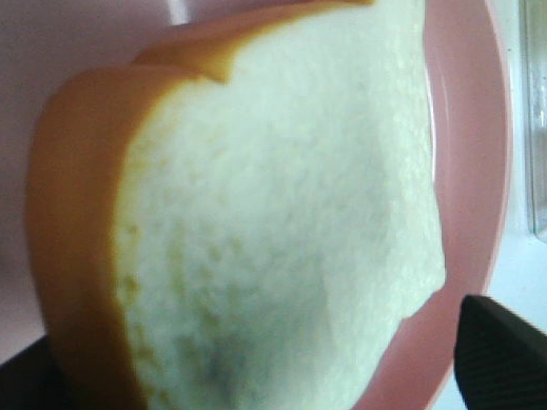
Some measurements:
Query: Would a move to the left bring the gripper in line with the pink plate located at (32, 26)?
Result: yes
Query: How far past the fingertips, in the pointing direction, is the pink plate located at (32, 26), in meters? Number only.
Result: 0.020
